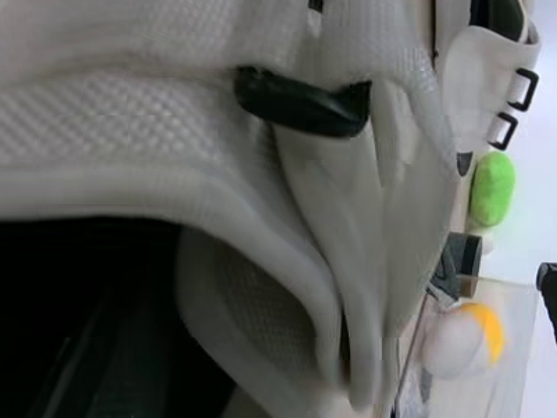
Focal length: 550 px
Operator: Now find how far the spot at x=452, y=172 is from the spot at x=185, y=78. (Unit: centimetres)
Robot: About 5 centimetres apart.
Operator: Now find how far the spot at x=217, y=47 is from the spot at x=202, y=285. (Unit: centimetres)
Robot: About 3 centimetres apart.
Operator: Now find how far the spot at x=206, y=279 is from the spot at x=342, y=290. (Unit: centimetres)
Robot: About 2 centimetres apart.
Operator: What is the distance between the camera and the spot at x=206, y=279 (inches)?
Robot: The camera is 3 inches from the spot at x=206, y=279.
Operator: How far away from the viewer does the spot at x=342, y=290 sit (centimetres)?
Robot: I'd say 7 centimetres.
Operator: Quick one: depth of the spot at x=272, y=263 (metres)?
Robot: 0.07 metres or so.
